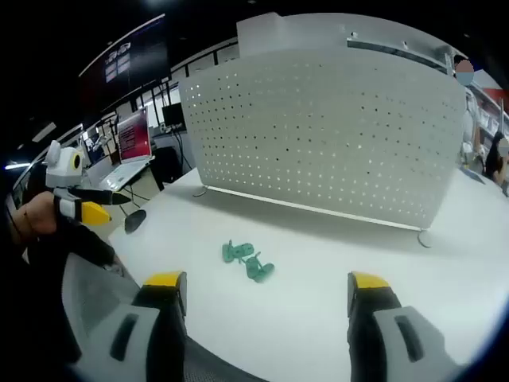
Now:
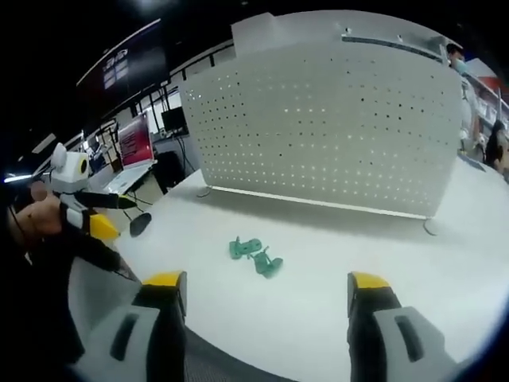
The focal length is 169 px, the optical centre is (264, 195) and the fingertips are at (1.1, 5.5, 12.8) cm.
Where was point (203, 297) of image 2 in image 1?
[197, 298]
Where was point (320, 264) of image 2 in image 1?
[311, 272]
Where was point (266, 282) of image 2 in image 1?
[258, 286]
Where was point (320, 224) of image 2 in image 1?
[313, 231]
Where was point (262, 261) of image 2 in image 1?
[254, 266]
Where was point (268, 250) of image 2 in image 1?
[260, 255]
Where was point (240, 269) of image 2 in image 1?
[232, 273]
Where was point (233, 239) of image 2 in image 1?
[226, 242]
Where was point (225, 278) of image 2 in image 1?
[218, 281]
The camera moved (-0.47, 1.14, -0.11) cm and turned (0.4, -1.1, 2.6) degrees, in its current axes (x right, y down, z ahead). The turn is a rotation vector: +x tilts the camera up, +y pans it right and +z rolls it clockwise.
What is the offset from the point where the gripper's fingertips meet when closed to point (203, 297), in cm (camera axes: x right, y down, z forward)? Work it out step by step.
Match in image 1: (197, 298)
Lens distortion: too large to triangulate
Depth by eye: about 24.6 cm
Right of the camera: about -10.7 cm
Down from the camera: about 18.0 cm
Offset = (right, down, depth) - fingertips = (-10.7, 18.0, 24.6) - (1.1, 5.5, 12.8) = (-11.8, 12.5, 11.8) cm
Between the fingers? no
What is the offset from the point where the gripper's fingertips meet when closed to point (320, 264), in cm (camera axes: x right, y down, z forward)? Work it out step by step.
Match in image 1: (311, 272)
Lens distortion: small
Corrected for the turn = (311, 272) rotated by (-0.4, 1.1, -2.6) degrees = (318, 272)
Disparity in y = 272 - 264 = 8 px, too small to triangulate
Depth by eye: about 27.3 cm
Right of the camera: about 10.0 cm
Down from the camera: about 12.3 cm
Offset = (right, down, depth) - fingertips = (10.0, 12.3, 27.3) - (1.1, 5.5, 12.8) = (8.9, 6.8, 14.5) cm
Between the fingers? no
